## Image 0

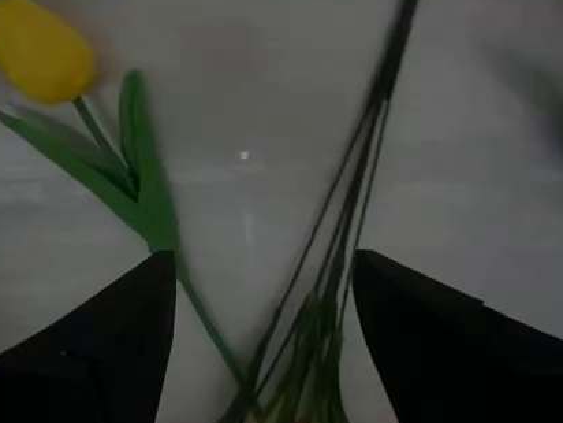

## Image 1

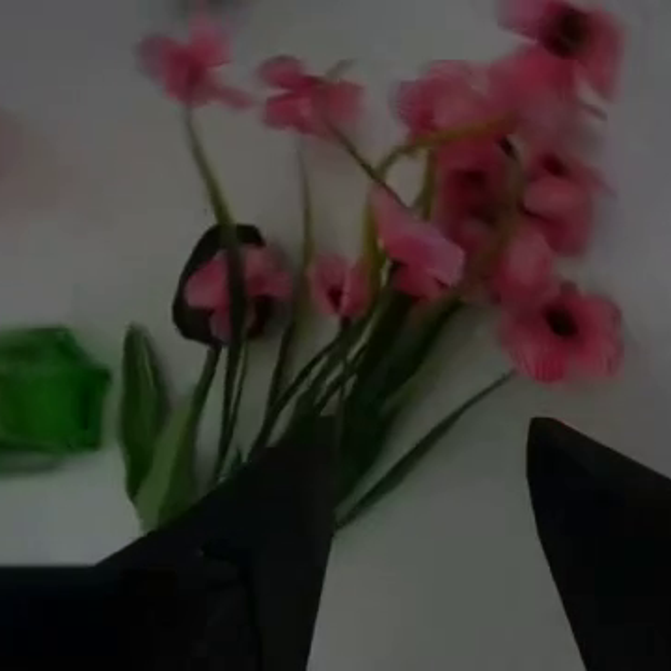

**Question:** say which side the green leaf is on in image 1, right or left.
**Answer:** Left.

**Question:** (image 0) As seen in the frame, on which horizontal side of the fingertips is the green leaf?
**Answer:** Left.

